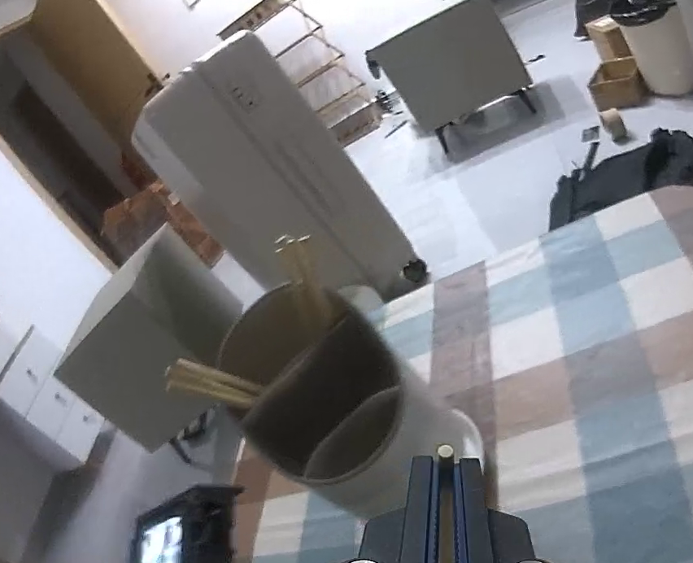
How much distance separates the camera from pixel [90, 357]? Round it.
1.1 meters
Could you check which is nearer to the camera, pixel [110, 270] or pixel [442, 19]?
pixel [442, 19]
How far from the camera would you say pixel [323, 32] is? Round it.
2.6 meters
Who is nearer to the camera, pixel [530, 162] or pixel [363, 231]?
pixel [363, 231]
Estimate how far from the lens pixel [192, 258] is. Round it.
1.4 meters
